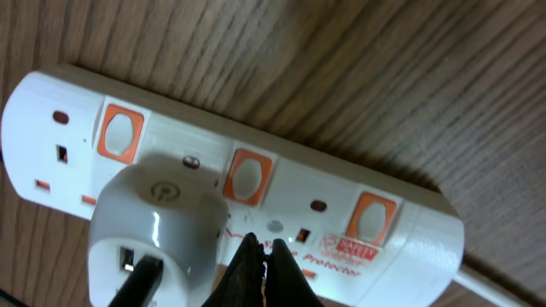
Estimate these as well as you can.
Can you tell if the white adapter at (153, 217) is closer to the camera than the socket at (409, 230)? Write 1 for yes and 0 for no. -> 1
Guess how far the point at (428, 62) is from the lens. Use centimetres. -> 11 centimetres
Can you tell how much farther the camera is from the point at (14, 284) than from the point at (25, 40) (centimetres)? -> 9 centimetres
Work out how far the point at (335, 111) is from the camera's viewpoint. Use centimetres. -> 12 centimetres
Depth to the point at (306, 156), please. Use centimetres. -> 12 centimetres
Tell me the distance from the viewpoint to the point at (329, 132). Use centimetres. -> 12 centimetres
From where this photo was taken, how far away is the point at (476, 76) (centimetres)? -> 11 centimetres
